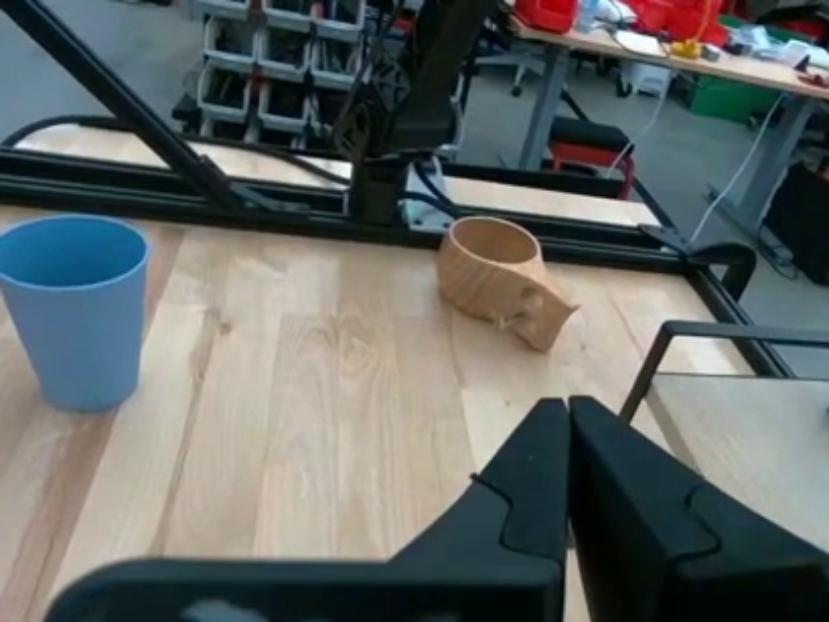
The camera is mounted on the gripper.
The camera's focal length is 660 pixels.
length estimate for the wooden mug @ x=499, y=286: 0.131 metres
